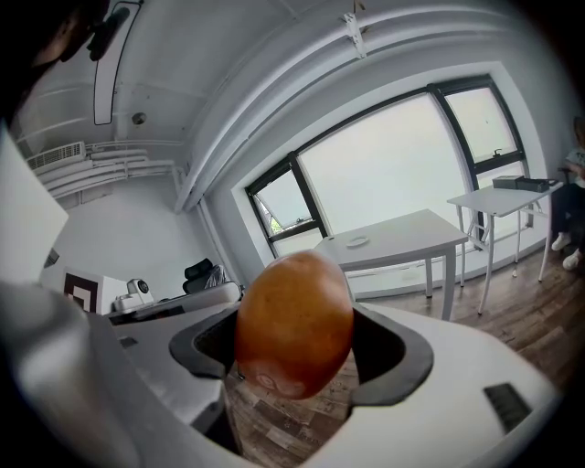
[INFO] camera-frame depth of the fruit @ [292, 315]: 0.07m.
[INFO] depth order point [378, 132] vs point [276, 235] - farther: Point [276, 235].
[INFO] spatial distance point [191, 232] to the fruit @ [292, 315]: 2.70m.
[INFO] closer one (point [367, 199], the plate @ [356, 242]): The plate @ [356, 242].
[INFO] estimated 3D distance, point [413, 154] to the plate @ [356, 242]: 1.09m.
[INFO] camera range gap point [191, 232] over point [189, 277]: 0.76m.
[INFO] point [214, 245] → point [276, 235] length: 1.08m.
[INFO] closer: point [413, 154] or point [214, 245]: Point [413, 154].
